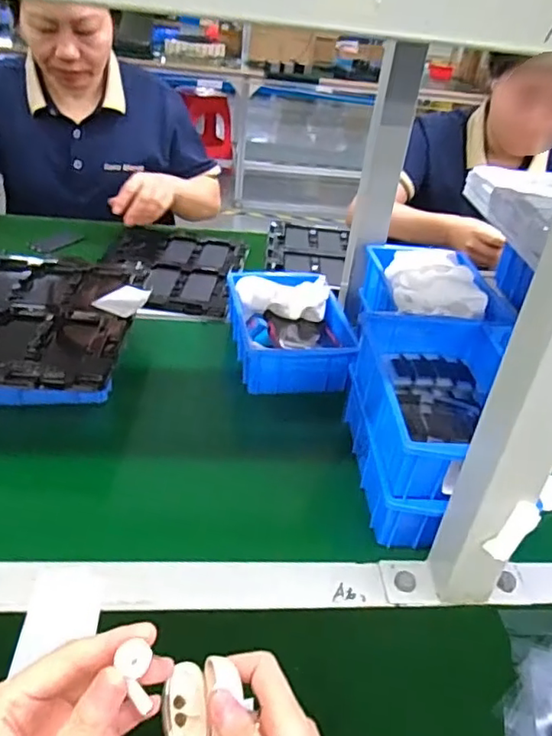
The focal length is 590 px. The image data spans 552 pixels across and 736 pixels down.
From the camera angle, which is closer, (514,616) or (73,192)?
(514,616)

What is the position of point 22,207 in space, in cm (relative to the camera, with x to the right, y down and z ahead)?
(-48.7, -30.8, 113.1)

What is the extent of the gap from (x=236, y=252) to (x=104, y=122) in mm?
368

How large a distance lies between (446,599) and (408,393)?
7.14 inches

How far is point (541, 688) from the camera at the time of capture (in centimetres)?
41.8

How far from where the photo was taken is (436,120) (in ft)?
3.923

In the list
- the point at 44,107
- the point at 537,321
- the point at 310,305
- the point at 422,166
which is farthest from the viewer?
the point at 422,166

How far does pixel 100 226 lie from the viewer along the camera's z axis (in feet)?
3.575

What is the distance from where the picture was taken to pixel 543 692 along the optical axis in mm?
416

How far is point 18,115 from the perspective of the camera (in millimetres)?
1044

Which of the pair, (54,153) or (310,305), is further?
(54,153)

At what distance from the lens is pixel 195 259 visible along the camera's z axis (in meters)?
0.969

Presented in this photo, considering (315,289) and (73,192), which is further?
(73,192)

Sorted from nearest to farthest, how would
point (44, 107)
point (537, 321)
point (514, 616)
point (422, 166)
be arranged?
point (537, 321), point (514, 616), point (44, 107), point (422, 166)

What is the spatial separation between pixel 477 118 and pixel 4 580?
1164 millimetres

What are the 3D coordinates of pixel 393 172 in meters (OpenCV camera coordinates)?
(0.148, -0.246, 0.740)

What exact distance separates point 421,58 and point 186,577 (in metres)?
0.592

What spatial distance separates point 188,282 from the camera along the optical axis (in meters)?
0.900

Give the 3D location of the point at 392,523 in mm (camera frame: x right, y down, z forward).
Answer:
(98, 131, 494)

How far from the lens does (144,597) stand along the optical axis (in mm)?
454

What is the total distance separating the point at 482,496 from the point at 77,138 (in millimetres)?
977

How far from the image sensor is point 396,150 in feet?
2.376

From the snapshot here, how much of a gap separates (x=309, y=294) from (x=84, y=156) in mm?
582
